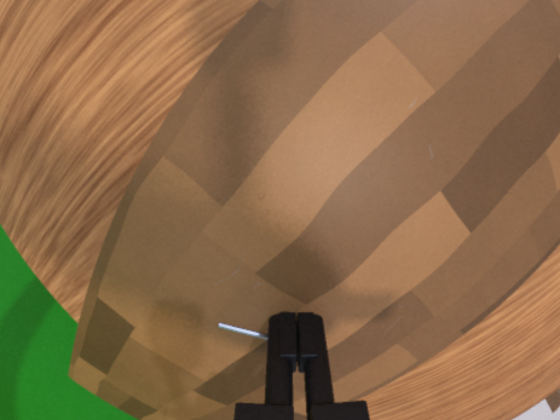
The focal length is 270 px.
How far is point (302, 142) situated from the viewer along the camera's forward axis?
0.351 ft

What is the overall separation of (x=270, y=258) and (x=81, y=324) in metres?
0.179

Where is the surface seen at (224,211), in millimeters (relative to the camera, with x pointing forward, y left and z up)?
(120, 25, 0)

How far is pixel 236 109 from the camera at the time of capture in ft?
0.338

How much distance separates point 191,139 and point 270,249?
6.3 cm

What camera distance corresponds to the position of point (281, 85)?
0.323ft

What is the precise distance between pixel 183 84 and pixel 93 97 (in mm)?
50

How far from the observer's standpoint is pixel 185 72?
0.098 meters

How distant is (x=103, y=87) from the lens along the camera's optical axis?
9.9 centimetres

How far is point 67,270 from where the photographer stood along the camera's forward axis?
0.143 m

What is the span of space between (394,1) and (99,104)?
139 mm

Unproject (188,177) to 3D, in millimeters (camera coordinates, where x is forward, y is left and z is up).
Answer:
(115, 41, 15)

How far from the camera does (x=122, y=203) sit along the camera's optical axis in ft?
0.397

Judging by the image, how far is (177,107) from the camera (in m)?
0.103

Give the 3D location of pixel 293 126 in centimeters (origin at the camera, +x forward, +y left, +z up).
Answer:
(10.5, -0.5, 3.4)

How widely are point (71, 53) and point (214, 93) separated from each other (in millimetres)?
86

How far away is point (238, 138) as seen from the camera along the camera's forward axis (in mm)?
108

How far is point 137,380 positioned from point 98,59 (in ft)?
0.842

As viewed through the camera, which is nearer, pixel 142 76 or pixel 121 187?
pixel 142 76
